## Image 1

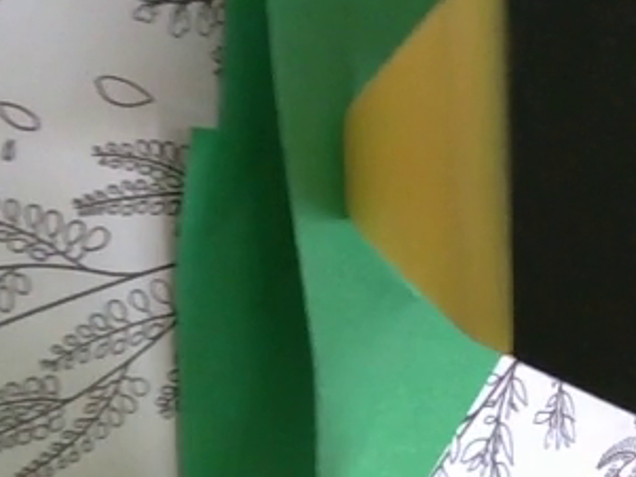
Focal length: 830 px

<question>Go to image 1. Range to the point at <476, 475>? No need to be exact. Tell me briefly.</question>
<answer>15 cm from the camera.</answer>
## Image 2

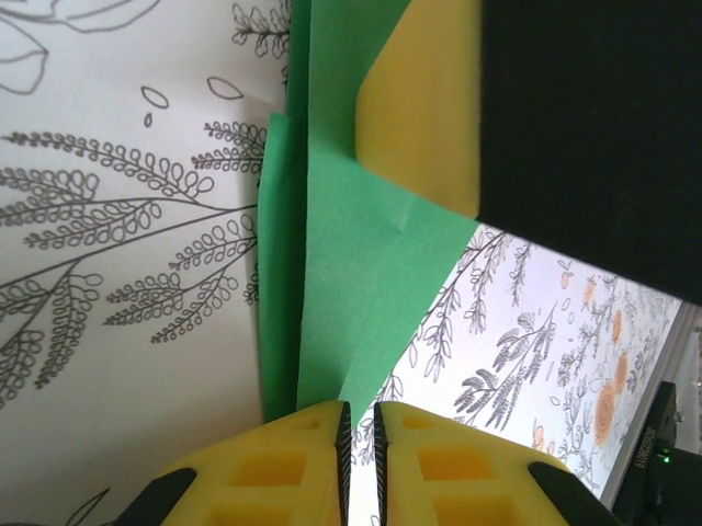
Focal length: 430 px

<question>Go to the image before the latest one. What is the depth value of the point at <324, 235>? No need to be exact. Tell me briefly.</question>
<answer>I'd estimate 12 cm.</answer>
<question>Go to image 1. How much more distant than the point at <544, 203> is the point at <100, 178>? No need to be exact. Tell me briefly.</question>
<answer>The gap is 3 cm.</answer>
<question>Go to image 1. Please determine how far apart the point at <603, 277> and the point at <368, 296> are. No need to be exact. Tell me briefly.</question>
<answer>I'd say 6 cm.</answer>
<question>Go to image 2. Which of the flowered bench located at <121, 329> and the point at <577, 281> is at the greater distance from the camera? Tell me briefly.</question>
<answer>My answer is the point at <577, 281>.</answer>
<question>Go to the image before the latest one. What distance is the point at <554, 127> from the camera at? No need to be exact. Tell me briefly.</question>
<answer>Somewhere near 7 cm.</answer>
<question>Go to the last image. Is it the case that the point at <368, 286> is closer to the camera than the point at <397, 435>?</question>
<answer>no</answer>
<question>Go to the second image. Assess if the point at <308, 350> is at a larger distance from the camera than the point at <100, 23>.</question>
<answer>yes</answer>
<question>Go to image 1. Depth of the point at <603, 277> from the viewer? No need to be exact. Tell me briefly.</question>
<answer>It's 7 cm away.</answer>
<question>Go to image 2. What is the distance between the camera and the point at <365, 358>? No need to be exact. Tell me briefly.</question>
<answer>The camera is 10 cm from the point at <365, 358>.</answer>
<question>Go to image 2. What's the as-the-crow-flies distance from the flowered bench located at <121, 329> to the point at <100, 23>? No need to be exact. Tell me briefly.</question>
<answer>Around 5 cm.</answer>
